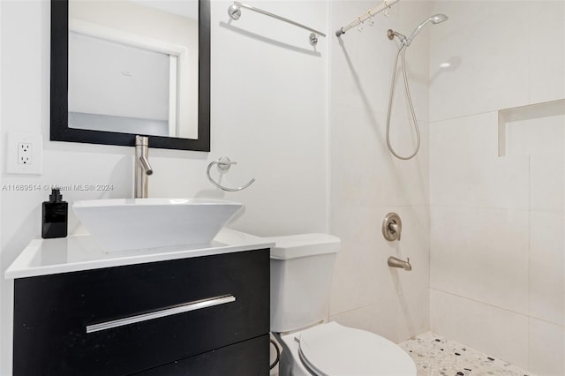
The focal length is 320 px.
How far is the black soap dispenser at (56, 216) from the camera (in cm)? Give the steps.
Edge pixels: (55, 187), (54, 238)
Physical span ≈ 15.8 cm
Span in the image = √((55 − 54)² + (238 − 187)²) = 51 px
Depth = focal length × physical span ÷ span in the image = 320 × 15.8 ÷ 51 = 99.1 cm
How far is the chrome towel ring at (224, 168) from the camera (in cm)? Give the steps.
Edge pixels: (210, 161), (243, 190)
Physical span ≈ 18.2 cm
Span in the image = √((243 − 210)² + (190 − 161)²) = 44 px
Depth = focal length × physical span ÷ span in the image = 320 × 18.2 ÷ 44 = 132.4 cm
